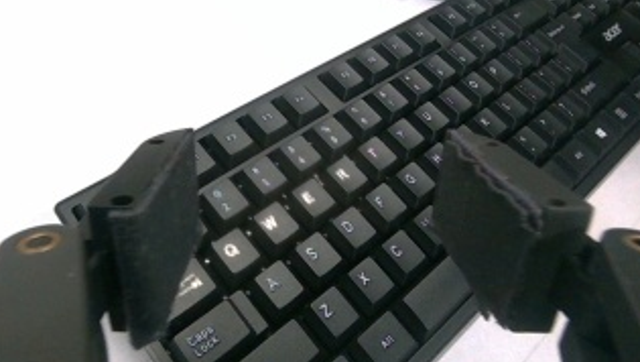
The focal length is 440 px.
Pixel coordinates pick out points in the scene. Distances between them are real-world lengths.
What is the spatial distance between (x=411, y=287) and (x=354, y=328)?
29 mm

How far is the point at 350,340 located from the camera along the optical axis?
6.00 inches

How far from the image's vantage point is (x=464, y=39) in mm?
247

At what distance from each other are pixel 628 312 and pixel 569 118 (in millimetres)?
196

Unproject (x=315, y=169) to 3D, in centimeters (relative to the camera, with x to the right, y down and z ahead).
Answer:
(-0.2, -0.4, 18.4)

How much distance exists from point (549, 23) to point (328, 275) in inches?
8.47

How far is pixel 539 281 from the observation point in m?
0.082

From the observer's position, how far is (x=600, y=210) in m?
0.232

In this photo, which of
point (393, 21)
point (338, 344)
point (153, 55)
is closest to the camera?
point (338, 344)

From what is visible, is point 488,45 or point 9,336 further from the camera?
point 488,45

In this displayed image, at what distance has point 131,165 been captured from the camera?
0.293 ft

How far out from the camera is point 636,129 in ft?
0.809

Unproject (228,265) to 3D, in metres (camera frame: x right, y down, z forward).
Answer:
(-0.032, 0.029, 0.151)

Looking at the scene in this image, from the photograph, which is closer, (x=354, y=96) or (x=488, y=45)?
(x=354, y=96)

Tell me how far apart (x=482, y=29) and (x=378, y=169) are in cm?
12.3

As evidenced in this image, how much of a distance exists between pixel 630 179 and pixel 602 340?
8.62 inches

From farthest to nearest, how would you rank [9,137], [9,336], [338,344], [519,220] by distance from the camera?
[9,137]
[338,344]
[519,220]
[9,336]

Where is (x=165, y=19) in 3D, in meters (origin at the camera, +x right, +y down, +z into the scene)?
(-0.085, -0.088, 0.240)

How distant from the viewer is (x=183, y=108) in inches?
8.24

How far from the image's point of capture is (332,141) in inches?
7.46

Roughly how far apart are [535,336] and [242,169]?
139 millimetres

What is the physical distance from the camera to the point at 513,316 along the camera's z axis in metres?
0.086

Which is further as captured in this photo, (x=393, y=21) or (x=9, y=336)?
(x=393, y=21)
